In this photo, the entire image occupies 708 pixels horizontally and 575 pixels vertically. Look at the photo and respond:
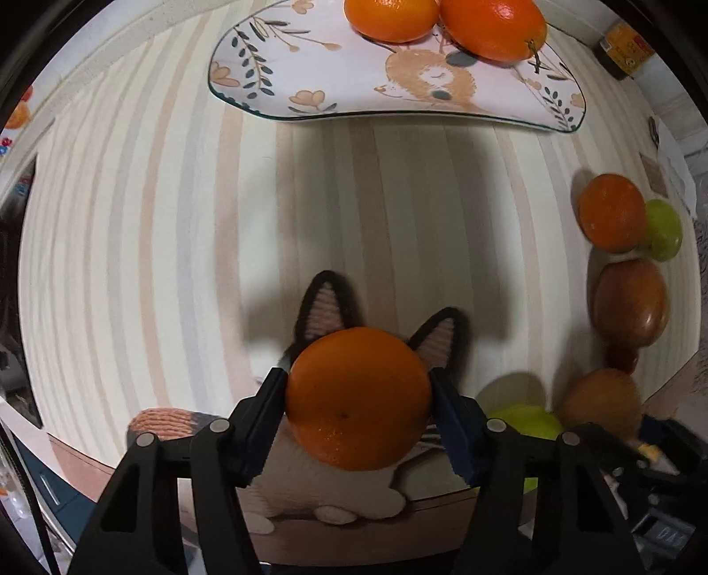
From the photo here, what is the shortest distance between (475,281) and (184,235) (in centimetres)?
16.9

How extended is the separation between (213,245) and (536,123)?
0.207 metres

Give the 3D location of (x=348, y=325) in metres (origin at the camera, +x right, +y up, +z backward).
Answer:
(-0.004, -0.013, -0.138)

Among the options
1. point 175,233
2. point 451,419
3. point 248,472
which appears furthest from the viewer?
point 175,233

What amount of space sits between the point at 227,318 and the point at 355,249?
0.257 ft

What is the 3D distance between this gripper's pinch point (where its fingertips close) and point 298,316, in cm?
4.0

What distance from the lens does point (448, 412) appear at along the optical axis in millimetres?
89

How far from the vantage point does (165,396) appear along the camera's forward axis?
13.7 centimetres

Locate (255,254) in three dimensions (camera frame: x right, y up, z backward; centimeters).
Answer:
(-5.3, 2.4, -13.6)

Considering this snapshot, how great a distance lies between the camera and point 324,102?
124 millimetres

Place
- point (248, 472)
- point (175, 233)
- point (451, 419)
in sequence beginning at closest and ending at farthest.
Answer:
1. point (248, 472)
2. point (451, 419)
3. point (175, 233)

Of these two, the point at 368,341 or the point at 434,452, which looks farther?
the point at 434,452

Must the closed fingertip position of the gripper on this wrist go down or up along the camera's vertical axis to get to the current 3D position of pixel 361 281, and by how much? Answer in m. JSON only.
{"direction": "up", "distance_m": 0.045}

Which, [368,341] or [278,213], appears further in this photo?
[278,213]

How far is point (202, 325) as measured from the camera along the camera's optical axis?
0.137 m

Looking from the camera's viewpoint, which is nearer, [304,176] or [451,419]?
[451,419]

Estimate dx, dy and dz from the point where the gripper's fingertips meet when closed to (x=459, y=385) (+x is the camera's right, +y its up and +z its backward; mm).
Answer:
(58, -12, -9)

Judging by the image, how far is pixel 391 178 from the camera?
0.447 ft

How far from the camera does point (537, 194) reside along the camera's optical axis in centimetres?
13.7

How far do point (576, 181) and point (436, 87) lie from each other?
12.3cm

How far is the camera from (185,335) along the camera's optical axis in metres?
0.136

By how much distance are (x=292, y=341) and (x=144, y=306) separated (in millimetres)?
104

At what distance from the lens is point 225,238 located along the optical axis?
13.6 centimetres

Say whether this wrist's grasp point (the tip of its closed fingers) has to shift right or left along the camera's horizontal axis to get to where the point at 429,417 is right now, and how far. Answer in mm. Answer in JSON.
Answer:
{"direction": "right", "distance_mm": 30}

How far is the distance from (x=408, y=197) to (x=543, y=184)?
9.9 cm

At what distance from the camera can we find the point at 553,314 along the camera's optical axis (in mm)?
139

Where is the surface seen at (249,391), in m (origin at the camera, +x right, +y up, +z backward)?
(-0.059, -0.051, -0.138)
